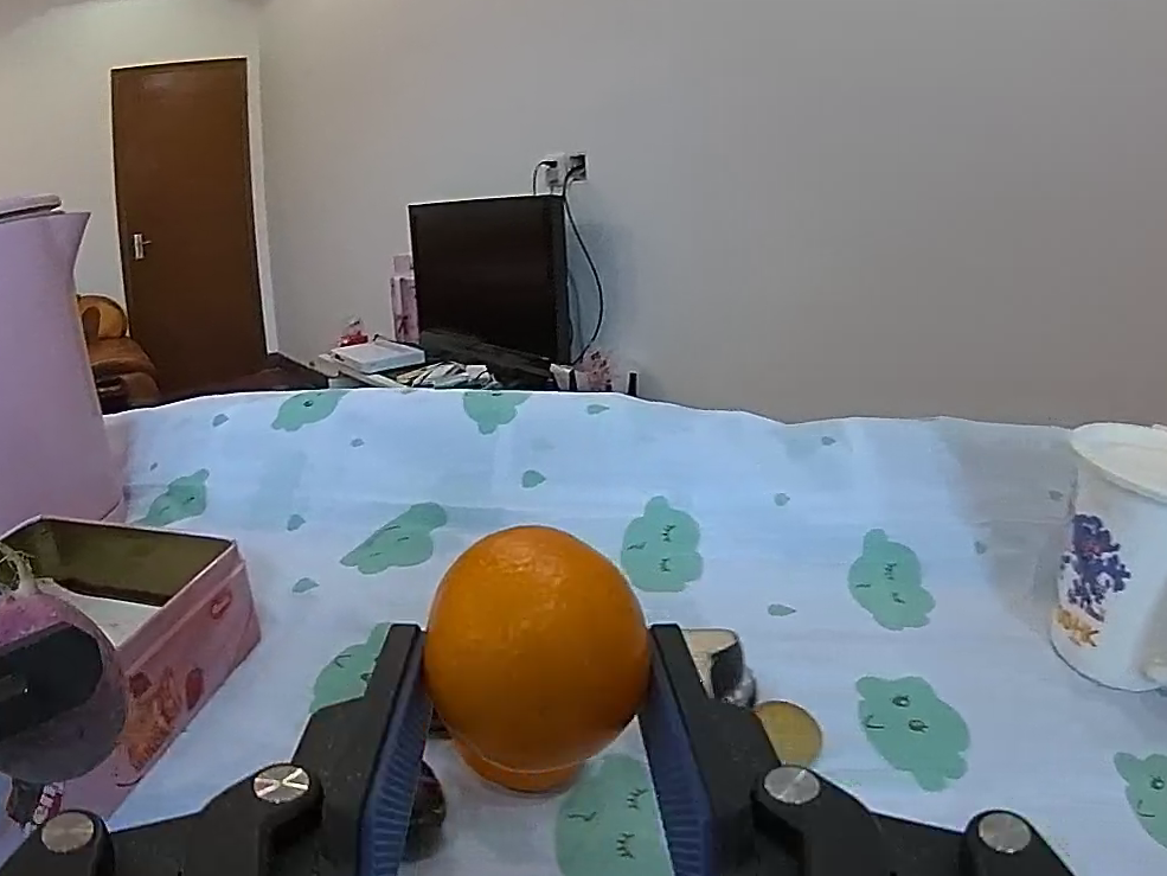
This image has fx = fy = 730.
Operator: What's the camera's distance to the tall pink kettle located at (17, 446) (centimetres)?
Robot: Somewhere near 36.7 cm.
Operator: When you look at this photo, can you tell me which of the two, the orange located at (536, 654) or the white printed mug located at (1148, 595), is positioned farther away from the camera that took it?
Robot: Looks like the white printed mug.
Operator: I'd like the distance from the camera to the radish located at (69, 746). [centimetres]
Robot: Approximately 13.5 cm.
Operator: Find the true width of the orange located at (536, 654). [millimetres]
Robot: Close to 36 mm.
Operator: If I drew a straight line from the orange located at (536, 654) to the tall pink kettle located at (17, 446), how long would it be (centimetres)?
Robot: They're about 41.5 cm apart.
